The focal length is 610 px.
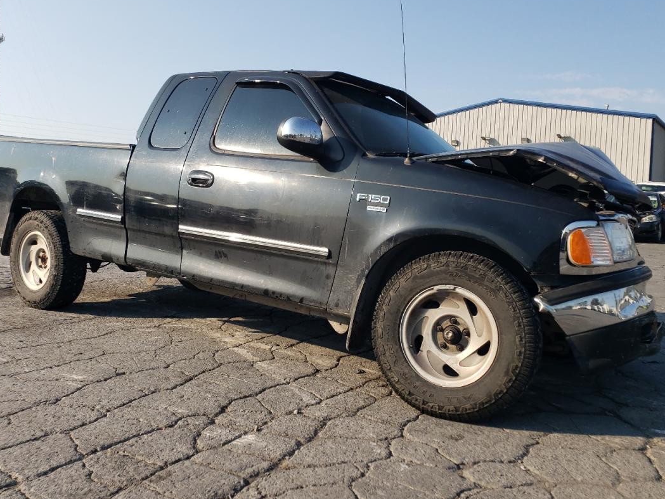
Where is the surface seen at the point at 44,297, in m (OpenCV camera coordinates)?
(-2.28, 0.38, 4.89)

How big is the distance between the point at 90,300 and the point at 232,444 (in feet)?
11.0

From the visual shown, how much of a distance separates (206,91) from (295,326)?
1.88 meters

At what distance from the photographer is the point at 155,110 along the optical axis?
4536mm

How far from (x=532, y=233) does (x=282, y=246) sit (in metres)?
1.44

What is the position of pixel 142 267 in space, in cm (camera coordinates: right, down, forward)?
(-136, 13, 442)

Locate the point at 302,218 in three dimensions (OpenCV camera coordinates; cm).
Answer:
(-18, -18, 355)

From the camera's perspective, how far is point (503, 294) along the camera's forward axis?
2.85m

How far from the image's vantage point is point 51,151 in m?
4.89

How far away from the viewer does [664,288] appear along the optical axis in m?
7.87

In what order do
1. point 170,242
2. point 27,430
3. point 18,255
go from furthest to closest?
point 18,255 > point 170,242 > point 27,430

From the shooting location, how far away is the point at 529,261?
2.87 meters

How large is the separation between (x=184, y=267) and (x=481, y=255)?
2035 millimetres

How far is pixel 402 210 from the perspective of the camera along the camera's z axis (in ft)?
10.5

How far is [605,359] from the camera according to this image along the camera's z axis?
9.51 ft

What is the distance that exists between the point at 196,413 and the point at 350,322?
918mm

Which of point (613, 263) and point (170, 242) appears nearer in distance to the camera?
point (613, 263)

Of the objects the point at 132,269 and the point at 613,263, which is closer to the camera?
the point at 613,263

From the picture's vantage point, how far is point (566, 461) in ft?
8.59

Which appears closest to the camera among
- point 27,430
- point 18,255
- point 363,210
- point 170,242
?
point 27,430

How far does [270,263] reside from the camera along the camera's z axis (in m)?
3.70

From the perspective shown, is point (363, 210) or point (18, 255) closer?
point (363, 210)

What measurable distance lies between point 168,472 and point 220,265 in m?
1.75
